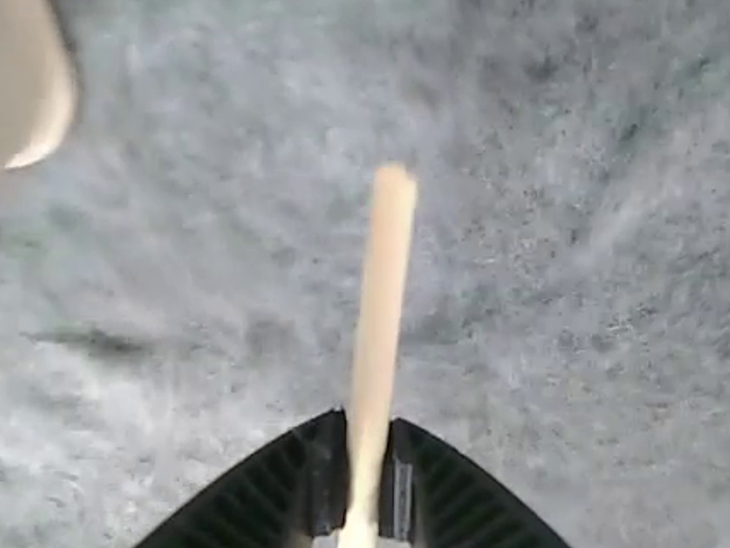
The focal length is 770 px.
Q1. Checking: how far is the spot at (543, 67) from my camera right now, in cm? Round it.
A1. roughly 15 cm

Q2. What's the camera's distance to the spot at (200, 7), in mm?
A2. roughly 150 mm

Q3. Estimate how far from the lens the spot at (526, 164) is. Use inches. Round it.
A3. roughly 6 in

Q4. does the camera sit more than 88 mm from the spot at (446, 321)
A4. yes

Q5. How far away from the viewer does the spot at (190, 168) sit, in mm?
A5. roughly 168 mm

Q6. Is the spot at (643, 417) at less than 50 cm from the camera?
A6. yes

